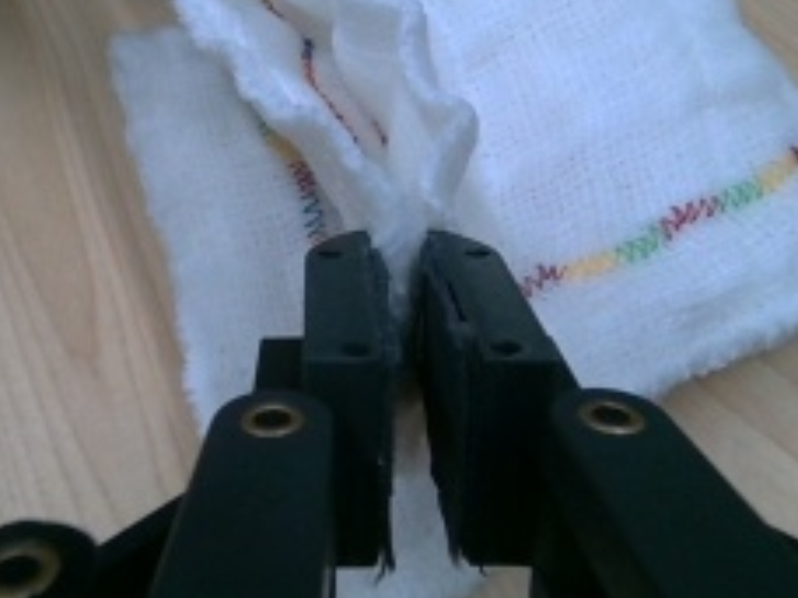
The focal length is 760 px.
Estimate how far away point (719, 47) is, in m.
0.154
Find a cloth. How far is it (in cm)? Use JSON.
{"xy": [467, 61], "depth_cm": 15.6}
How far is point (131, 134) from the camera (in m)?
0.178
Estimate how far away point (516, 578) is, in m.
0.123
